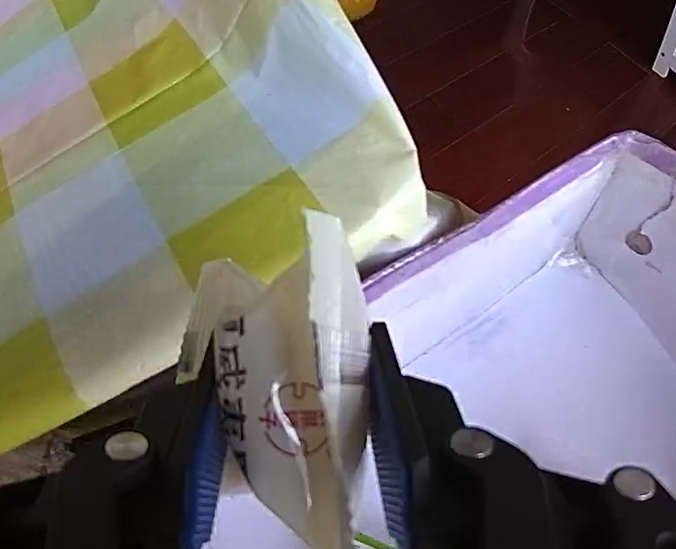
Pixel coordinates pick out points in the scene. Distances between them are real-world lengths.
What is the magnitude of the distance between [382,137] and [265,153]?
47 millimetres

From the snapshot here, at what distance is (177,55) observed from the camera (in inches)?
9.43

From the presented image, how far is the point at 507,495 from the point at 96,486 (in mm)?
59

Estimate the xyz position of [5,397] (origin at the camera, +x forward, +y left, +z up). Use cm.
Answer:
(17.7, 12.5, -5.1)

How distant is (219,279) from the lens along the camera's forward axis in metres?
0.124

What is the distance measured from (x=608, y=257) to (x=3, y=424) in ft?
1.081

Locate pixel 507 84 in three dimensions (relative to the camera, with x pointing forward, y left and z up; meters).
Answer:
(1.007, -0.345, 0.373)

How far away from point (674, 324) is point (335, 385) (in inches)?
11.10

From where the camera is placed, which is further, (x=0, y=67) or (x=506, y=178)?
(x=506, y=178)

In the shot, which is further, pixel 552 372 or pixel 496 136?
pixel 496 136

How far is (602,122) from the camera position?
37.31 inches

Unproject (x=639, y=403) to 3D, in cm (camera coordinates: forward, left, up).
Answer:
(28.6, -18.1, -8.2)

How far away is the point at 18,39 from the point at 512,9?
3.716 ft

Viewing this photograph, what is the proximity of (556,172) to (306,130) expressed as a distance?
0.111 metres

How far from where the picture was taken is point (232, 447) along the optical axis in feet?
0.358

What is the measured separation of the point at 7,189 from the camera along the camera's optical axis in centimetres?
22.0

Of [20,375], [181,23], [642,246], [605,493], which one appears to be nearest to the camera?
[605,493]

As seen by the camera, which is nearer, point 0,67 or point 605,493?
point 605,493

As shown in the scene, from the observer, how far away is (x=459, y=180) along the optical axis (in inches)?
36.40

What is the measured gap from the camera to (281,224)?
19.9 centimetres

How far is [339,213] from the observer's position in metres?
0.199

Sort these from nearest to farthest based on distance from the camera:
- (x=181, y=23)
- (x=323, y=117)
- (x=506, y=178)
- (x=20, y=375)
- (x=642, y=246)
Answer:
(x=20, y=375) < (x=323, y=117) < (x=181, y=23) < (x=642, y=246) < (x=506, y=178)

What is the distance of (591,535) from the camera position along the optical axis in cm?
7.2
